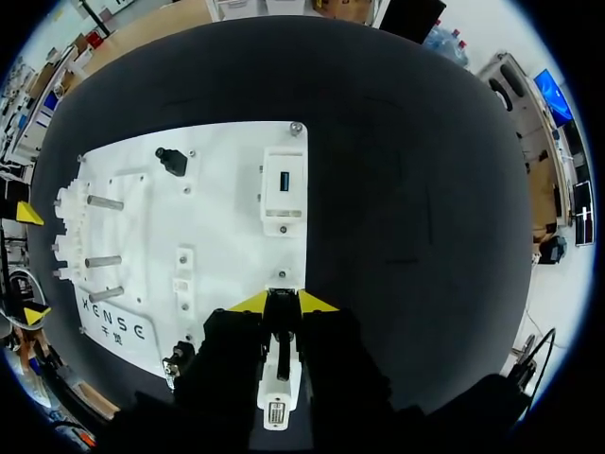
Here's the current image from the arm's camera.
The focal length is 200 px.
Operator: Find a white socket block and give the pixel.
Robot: x=278, y=384
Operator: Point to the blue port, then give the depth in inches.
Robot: x=284, y=188, 5 inches
